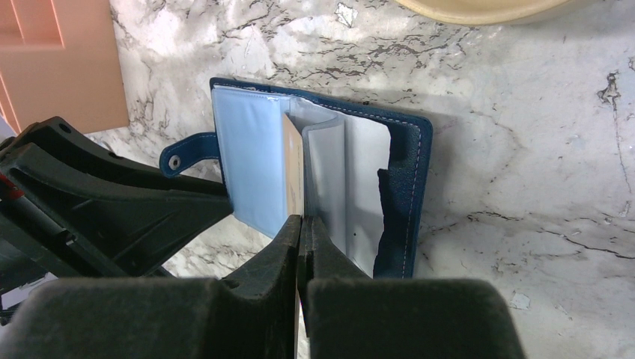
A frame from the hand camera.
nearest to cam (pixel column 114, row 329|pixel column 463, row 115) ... Pixel column 114, row 329.
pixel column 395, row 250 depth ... 0.150 metres.
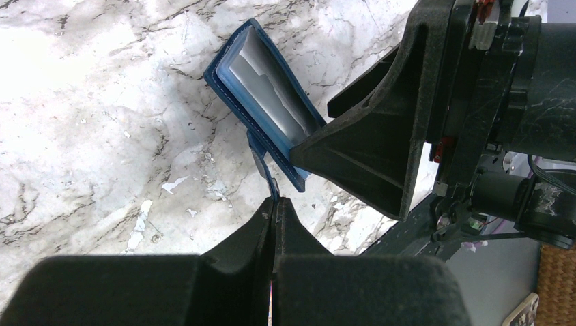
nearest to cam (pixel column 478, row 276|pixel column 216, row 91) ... Pixel column 216, row 91.
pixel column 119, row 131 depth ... 0.185 metres.
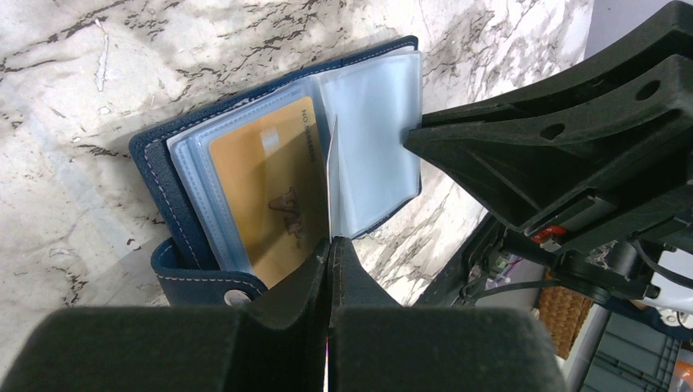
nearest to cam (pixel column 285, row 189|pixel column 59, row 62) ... Pixel column 59, row 62.
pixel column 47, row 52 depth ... 0.098 metres.
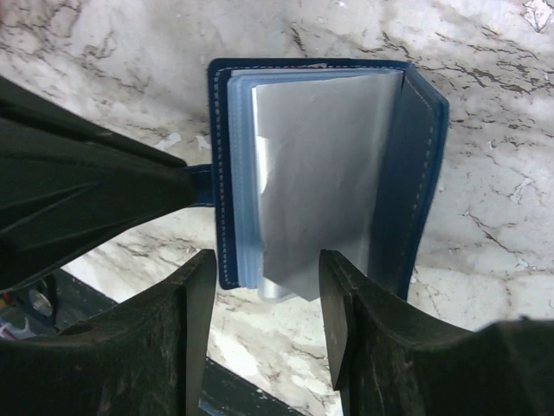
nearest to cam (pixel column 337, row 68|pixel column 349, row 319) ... Pixel column 349, row 319.
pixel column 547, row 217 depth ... 0.151 metres.
